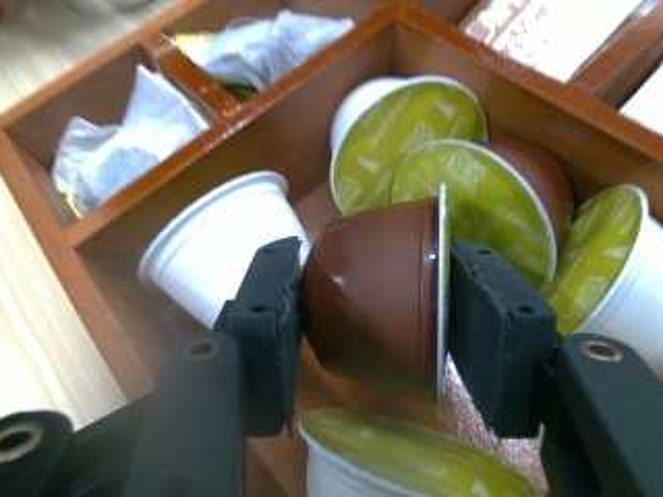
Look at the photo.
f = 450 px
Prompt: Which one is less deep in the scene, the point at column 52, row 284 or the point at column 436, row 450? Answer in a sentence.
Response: Looking at the point at column 52, row 284 and the point at column 436, row 450, the camera sits closer to the point at column 436, row 450.

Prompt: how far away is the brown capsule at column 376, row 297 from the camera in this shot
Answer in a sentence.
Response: Measured from the camera, the brown capsule at column 376, row 297 is 8.6 centimetres away.

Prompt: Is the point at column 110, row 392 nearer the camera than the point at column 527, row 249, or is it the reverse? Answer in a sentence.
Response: Of the point at column 110, row 392 and the point at column 527, row 249, the lower depth value goes to the point at column 527, row 249.

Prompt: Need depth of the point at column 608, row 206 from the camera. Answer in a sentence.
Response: The point at column 608, row 206 is at a depth of 11.5 centimetres.

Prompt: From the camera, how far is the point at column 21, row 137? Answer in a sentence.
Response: The estimated depth of the point at column 21, row 137 from the camera is 15.3 centimetres.

